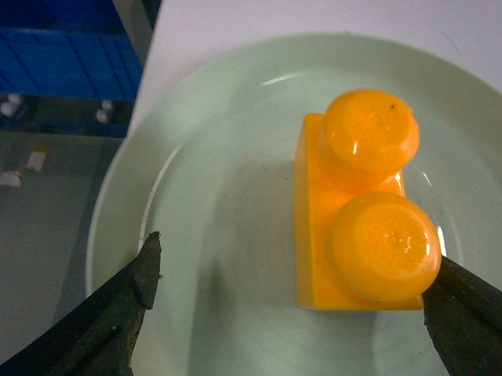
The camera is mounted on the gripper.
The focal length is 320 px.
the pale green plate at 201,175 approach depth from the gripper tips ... 5.0 cm
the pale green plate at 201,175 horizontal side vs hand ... Left
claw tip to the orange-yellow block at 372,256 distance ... 3.3 cm
